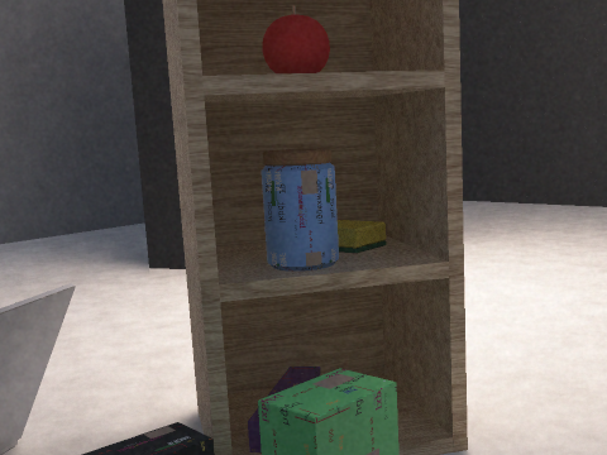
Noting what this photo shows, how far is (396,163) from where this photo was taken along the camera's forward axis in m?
0.972

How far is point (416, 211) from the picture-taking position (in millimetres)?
914

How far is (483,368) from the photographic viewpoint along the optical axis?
3.728 feet

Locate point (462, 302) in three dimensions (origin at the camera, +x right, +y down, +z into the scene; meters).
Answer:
(0.175, 0.083, 0.836)

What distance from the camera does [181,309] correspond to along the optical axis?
164.4 cm

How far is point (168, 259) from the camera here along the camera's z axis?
2105 mm

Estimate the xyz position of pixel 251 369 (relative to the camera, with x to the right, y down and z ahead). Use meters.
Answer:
(-0.071, 0.194, 1.053)

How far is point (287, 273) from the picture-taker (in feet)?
2.669

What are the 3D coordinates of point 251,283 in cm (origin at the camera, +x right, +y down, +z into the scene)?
(-5.3, 5.7, 78.4)

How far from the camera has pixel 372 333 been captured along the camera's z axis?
3.558ft

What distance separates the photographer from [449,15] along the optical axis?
0.793m

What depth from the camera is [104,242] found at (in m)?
2.702
